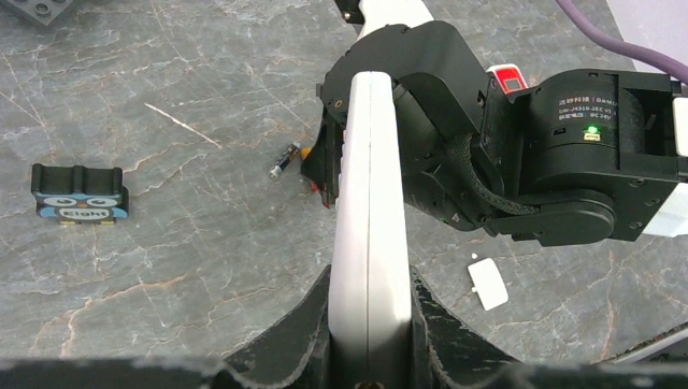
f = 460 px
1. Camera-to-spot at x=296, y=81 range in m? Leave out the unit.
0.471
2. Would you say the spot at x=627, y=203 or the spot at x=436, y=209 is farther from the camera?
spot at x=436, y=209
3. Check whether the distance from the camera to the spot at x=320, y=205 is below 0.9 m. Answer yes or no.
Yes
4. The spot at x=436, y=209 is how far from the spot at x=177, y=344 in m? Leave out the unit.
0.221
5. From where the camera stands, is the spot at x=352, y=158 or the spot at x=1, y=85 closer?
spot at x=352, y=158
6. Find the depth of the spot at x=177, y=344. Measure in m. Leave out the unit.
0.346
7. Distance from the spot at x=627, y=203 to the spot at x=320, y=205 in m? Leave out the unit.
0.275
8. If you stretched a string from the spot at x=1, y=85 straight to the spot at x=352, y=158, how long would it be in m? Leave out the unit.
0.354
